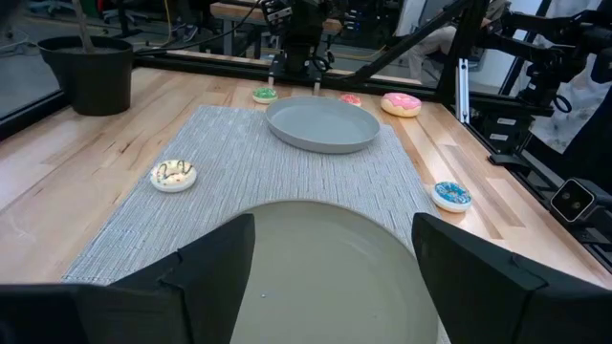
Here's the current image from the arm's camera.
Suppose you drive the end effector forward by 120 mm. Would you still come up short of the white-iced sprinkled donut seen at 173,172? yes
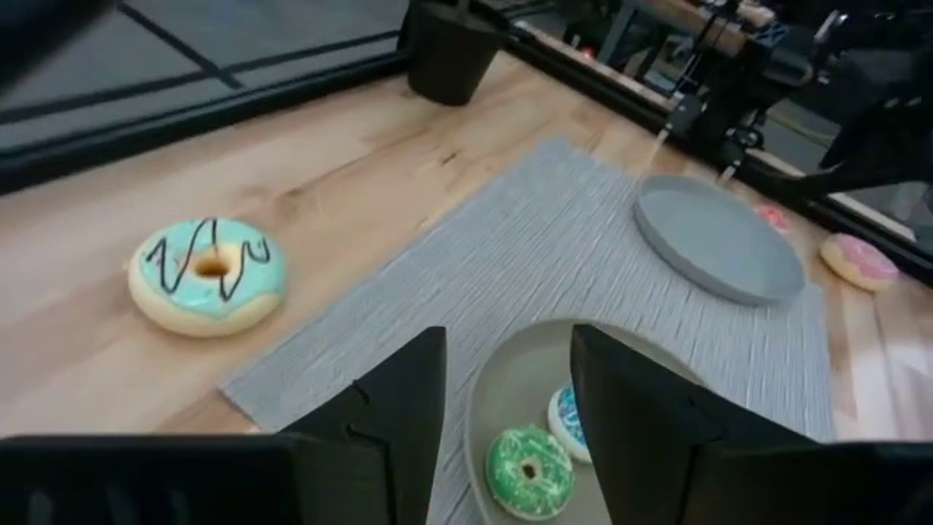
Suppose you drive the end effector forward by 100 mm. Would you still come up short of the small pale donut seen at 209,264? yes
